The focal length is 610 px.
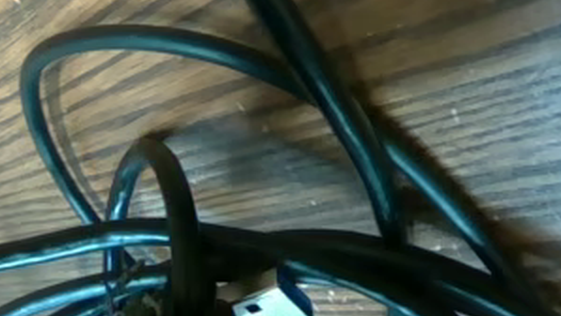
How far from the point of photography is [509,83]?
0.268 ft

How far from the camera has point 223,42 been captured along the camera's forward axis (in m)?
0.094

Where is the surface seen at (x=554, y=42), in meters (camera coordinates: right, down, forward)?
(0.032, -0.014, 0.076)

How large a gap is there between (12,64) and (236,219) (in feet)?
0.194

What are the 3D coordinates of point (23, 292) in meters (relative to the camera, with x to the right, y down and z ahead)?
(-0.096, 0.050, 0.222)

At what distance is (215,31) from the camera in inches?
3.77

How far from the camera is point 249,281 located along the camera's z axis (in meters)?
0.111

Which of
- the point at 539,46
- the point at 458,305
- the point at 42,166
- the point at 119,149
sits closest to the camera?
the point at 539,46

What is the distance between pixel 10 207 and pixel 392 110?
130 mm

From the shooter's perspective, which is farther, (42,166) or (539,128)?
(42,166)

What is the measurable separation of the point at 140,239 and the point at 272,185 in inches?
1.09

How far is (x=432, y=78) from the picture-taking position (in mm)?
86

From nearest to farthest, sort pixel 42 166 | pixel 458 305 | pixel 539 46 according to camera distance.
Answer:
1. pixel 539 46
2. pixel 458 305
3. pixel 42 166

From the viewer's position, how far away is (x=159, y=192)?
0.442ft

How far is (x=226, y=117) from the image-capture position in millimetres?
109

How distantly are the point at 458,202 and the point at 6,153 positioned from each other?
11.4 cm

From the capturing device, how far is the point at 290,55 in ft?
0.282

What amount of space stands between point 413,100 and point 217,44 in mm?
30

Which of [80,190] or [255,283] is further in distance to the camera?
[80,190]

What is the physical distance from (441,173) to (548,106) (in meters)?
0.020

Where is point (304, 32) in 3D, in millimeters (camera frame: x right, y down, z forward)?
(3, -17, 85)

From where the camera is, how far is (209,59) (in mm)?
96

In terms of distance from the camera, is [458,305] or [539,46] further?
[458,305]
